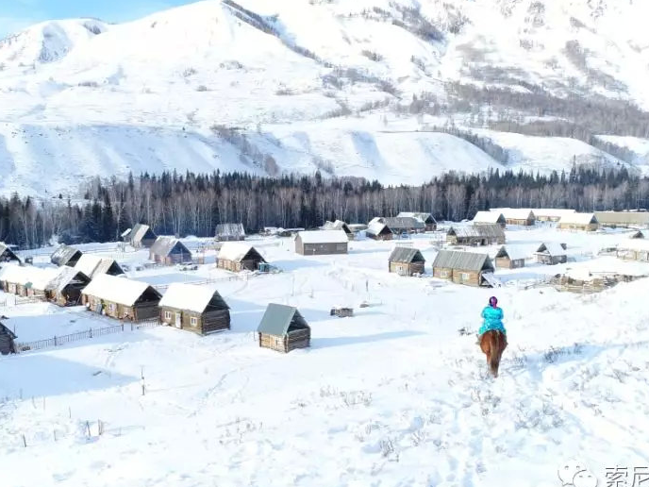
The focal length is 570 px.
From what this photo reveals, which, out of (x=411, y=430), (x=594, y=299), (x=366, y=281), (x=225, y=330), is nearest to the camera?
(x=411, y=430)

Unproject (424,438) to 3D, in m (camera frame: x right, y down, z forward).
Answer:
(2.09, 4.15, 12.34)

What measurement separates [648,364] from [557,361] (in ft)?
7.66

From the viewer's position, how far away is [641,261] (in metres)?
69.1

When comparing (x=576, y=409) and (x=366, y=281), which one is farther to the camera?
(x=366, y=281)

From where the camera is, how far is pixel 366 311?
46.9m

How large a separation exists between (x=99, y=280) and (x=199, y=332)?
12.6 m

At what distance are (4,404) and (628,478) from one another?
84.3 ft

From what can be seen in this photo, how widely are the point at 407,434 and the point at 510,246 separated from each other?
65.5 metres

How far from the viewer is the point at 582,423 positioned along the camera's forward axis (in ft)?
43.6

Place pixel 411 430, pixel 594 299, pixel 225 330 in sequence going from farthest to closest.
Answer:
pixel 225 330 → pixel 594 299 → pixel 411 430

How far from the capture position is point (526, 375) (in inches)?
665

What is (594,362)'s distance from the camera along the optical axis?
1745cm

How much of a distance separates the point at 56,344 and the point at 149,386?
1247cm

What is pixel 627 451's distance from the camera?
38.9 feet

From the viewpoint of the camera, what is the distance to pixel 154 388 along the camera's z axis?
28.3 metres

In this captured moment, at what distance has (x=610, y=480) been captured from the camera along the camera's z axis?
1073cm

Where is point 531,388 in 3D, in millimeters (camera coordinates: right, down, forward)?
(5472, 3857, 15661)

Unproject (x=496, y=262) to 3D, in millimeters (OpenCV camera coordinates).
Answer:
(21451, 2428, 73319)

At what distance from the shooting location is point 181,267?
227 feet

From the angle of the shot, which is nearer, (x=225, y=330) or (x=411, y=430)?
(x=411, y=430)

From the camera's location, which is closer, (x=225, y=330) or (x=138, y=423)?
(x=138, y=423)

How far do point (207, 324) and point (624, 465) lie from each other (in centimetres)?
3248
